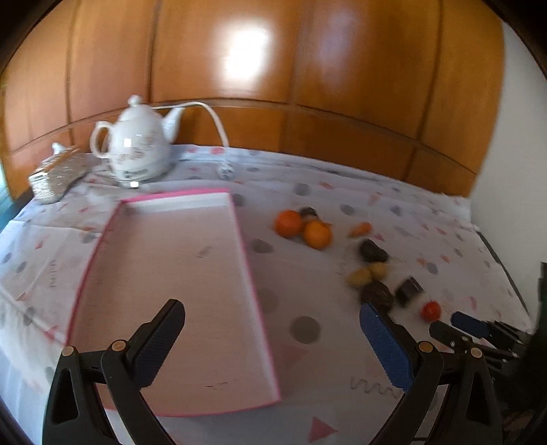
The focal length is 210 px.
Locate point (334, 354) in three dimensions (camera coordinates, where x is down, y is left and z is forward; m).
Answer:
(0.111, -0.061, 0.173)

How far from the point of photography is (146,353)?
0.205 feet

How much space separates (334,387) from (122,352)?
16.9cm

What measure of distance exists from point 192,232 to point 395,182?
0.560 m

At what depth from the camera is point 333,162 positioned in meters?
0.527

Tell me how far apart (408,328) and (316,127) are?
480 millimetres

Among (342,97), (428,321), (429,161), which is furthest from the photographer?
(429,161)

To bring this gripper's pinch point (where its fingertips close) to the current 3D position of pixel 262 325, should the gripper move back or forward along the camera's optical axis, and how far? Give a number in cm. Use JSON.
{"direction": "forward", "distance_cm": 2.6}

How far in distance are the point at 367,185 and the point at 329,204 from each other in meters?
0.188

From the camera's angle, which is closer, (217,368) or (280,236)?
(217,368)

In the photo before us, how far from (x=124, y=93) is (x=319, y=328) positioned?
27.65 inches

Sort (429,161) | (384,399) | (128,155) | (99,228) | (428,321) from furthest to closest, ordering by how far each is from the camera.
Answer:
(429,161)
(128,155)
(99,228)
(428,321)
(384,399)

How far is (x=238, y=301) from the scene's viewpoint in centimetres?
20.4

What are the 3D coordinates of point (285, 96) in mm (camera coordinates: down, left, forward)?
(-343, -34, 422)

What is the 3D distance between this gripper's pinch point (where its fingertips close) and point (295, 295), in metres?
0.100

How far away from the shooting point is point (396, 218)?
0.404 m

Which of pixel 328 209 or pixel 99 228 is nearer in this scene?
pixel 99 228

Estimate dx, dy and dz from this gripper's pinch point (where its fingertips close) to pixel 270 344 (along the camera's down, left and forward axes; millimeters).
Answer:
(63, 0, 45)

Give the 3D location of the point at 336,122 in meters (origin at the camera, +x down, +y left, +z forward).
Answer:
(-0.297, -0.167, 0.460)

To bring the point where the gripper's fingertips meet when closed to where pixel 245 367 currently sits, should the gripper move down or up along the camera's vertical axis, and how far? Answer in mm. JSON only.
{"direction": "down", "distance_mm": 74}

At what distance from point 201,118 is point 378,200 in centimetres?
46.8

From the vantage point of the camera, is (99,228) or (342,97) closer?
(99,228)

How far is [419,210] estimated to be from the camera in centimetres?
41.9

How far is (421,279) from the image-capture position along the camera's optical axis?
27.1cm

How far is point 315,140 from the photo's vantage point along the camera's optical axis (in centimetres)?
49.4

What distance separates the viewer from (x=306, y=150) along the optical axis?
1.681 feet

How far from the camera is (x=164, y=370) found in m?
0.136
